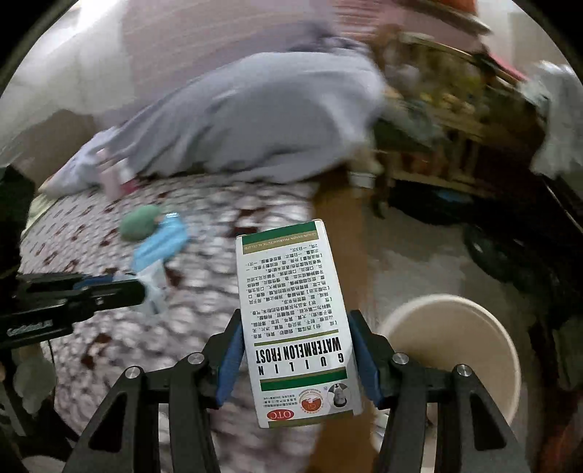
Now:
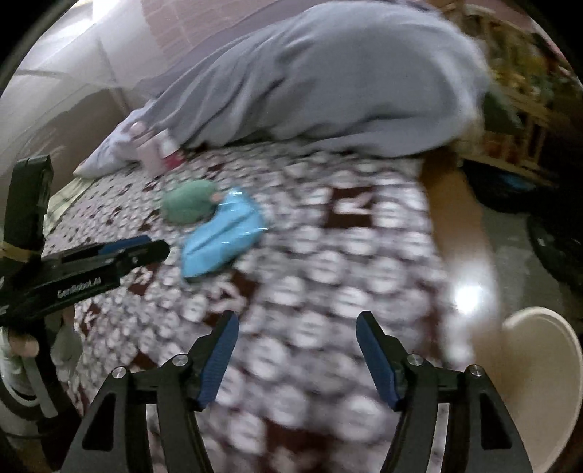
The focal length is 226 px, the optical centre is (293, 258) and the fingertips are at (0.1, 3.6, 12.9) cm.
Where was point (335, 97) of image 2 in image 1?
[245, 140]
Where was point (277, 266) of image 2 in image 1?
[195, 264]
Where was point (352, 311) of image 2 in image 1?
[237, 290]
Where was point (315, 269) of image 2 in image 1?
[218, 264]
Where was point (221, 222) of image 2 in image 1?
[160, 236]
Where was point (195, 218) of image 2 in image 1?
[143, 235]
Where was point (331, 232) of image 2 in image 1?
[231, 239]
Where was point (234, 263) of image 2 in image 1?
[167, 263]
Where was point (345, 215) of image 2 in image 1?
[243, 228]
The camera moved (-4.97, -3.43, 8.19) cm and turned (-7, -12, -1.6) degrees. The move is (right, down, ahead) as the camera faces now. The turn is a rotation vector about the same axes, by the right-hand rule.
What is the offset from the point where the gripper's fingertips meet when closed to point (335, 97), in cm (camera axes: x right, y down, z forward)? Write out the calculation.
Same point in image 1: (245, 140)
Lens distortion: too large to triangulate
Depth by eye ≈ 18.9 cm
Right of the camera ≈ 4.4 cm
Down from the camera ≈ -16.9 cm
Offset = (right, down, depth) - fingertips = (4.4, -16.9, 18.9) - (0.1, 3.6, 12.9) = (4.3, -20.5, 6.0) cm
Is that point where the fingertips would close? no
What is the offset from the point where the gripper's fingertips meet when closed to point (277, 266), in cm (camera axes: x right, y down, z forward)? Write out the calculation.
Same point in image 1: (195, 264)
Lens distortion: small
Corrected for the turn = (195, 264) rotated by (7, 12, 1.6) degrees = (247, 235)
Parallax in y = 235 - 266 = -31 px
Pixels from centre = 235 - 258 = -23 px
Depth = (focal length × move down - pixels from centre × move ahead) / parallax = (226 × (-3.43) - (-23) × 8.19) / (-31) = (-775.18 - (-188.37)) / (-31) = -586.81 / (-31) = 18.9 cm
Right of the camera = (x - centre x) × depth / focal length = (277 - 293) × 18.9 / 226 = -1.3 cm
Down from the camera = (y - centre y) × depth / focal length = (266 - 258) × 18.9 / 226 = 0.7 cm
Offset = (right, down, depth) - fingertips = (-1.3, 0.7, 18.9) - (0.1, 3.6, 12.9) = (-1.4, -2.9, 6.0) cm
Is that point where the fingertips would close? no
